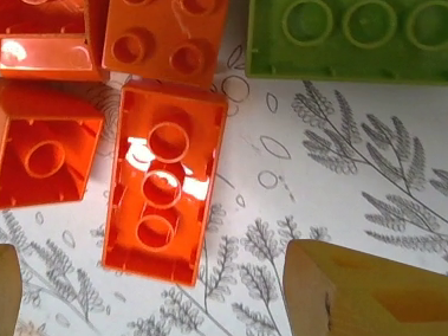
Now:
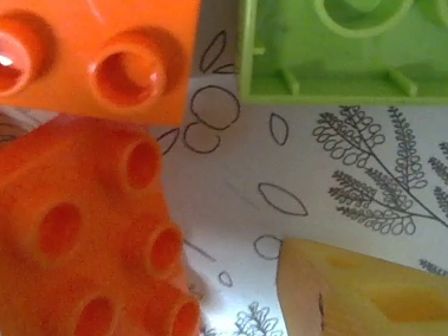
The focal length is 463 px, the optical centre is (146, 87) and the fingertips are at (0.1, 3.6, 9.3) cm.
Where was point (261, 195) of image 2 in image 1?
[262, 144]
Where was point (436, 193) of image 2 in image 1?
[368, 146]
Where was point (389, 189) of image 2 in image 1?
[339, 143]
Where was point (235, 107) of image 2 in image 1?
[247, 88]
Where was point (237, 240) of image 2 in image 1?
[247, 174]
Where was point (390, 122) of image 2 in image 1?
[336, 100]
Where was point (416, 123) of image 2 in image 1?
[351, 101]
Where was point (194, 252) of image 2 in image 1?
[221, 181]
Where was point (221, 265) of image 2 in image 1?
[238, 191]
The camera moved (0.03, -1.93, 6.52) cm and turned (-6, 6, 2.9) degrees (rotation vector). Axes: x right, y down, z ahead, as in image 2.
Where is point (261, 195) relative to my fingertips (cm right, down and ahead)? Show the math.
Match in image 1: (262, 144)
Lens distortion: small
Corrected for the turn = (262, 144) rotated by (6, -6, -2.9) degrees = (212, 90)
Parallax in y = 90 − 195 = -105 px
Pixels from centre = 90 − 87 = 3 px
Depth = (focal length × move down − pixels from centre × move ahead) / parallax = (463 × (-1.93) − 3 × 6.52) / (-105) = (-893.59 − 19.56) / (-105) = -913.15 / (-105) = 8.7 cm
Right of the camera = (x − centre x) × depth / focal length = (261 − 146) × 8.7 / 463 = 2.2 cm
Down from the camera = (y − centre y) × depth / focal length = (195 − 87) × 8.7 / 463 = 2.0 cm
Offset = (right, down, depth) − fingertips = (2.2, 2.0, 8.7) − (0.1, 3.6, 9.3) = (2.1, -1.6, -0.6) cm
Is that point where the fingertips would close? maybe
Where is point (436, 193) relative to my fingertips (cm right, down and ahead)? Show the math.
Match in image 1: (368, 146)
Lens distortion: small
Corrected for the turn = (368, 146) rotated by (6, -6, -2.9) degrees = (311, 86)
Parallax in x = 311 − 436 = -125 px
Pixels from centre = 311 − 146 = 165 px
Depth = (focal length × move right − pixels from centre × move ahead) / parallax = (463 × 0.03 − 165 × 6.52) / (-125) = (13.89 − 1075.8) / (-125) = -1061.91 / (-125) = 8.5 cm
Right of the camera = (x − centre x) × depth / focal length = (436 − 146) × 8.5 / 463 = 5.3 cm
Down from the camera = (y − centre y) × depth / focal length = (193 − 87) × 8.5 / 463 = 1.9 cm
Offset = (right, down, depth) − fingertips = (5.3, 1.9, 8.5) − (0.1, 3.6, 9.3) = (5.2, -1.7, -0.8) cm
Is that point where the fingertips would close? no
